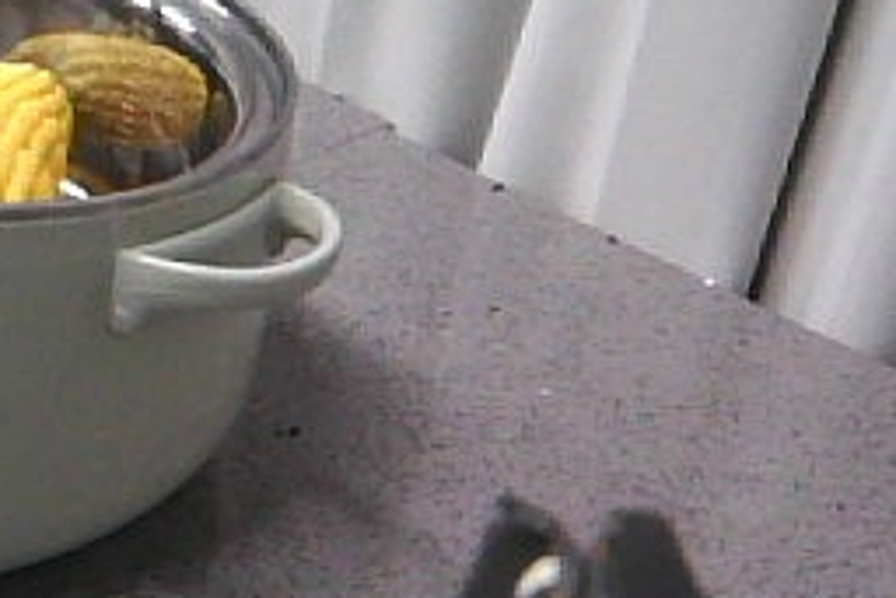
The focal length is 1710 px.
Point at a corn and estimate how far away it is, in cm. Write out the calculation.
Position in the image: (138, 96)
Opposite edges: (101, 141), (113, 37)
Span in the image = √((113 - 101)² + (141 - 37)²) = 105 px
Real span ≈ 3.7 cm
Distance from the camera = focal length · real span / span in the image = 1710 · 3.7 / 105 = 60.3 cm
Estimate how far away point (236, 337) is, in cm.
51.7
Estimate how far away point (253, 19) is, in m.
0.57
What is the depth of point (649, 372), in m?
0.71
